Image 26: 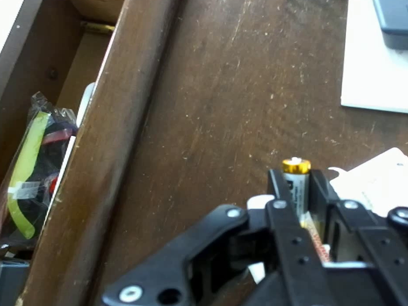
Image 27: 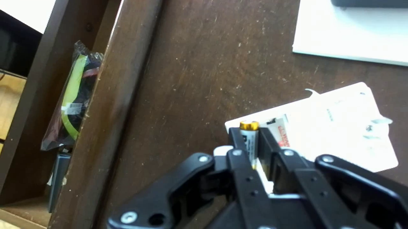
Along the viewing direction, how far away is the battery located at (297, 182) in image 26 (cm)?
15.8 centimeters.
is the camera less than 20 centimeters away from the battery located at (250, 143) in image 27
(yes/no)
Yes.
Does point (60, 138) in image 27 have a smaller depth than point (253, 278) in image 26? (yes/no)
No.
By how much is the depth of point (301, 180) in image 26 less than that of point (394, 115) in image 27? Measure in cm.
5.5 centimeters.
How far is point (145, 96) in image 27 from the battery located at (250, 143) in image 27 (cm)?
13.2 centimeters.
